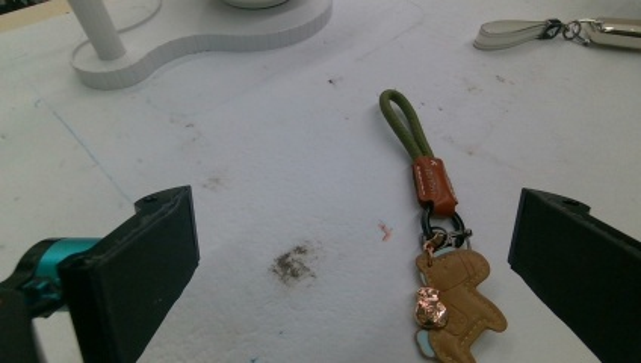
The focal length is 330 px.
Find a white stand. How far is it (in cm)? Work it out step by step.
Pixel: (170, 29)
Opposite edges: (80, 44), (289, 44)
Size in the image = 289 - 80 = 209 px
Actual size ≈ 16.9 cm
Depth = focal length * actual size / size in the image = 330 * 16.9 / 209 = 26.7 cm
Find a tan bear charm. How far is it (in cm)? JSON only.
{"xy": [455, 271], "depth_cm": 16.7}
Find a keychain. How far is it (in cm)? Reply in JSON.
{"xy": [455, 313], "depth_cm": 15.6}
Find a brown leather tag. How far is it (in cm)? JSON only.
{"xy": [434, 192], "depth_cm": 19.0}
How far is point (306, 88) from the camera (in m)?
0.26
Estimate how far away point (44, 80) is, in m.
0.26
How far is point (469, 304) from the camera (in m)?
0.16
